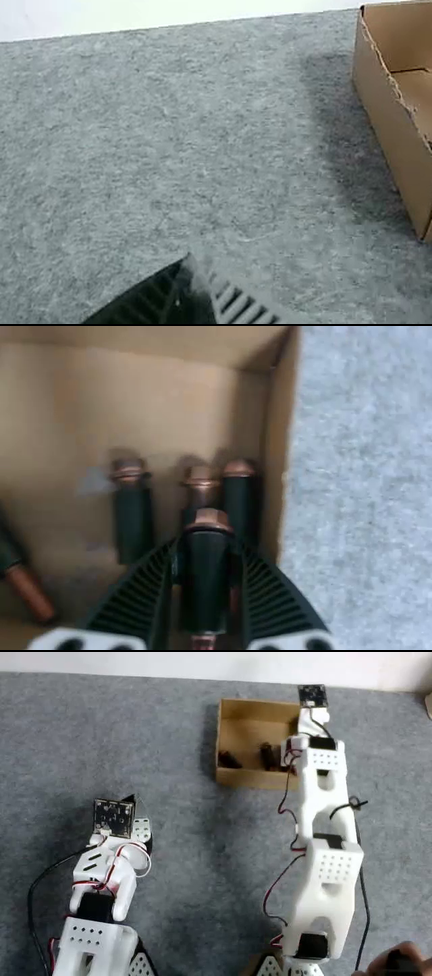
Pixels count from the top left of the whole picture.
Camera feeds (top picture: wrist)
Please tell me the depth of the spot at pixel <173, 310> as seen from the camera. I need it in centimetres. Estimated at 11.4 cm.
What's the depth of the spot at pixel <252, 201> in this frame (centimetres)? The depth is 29.2 cm.
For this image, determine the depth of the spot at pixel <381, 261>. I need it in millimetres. I'd say 258 mm.
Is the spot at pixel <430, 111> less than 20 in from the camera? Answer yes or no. Yes
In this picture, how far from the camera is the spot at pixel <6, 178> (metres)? Around 0.319 m.
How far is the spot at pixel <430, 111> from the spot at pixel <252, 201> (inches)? Close to 5.1 in.
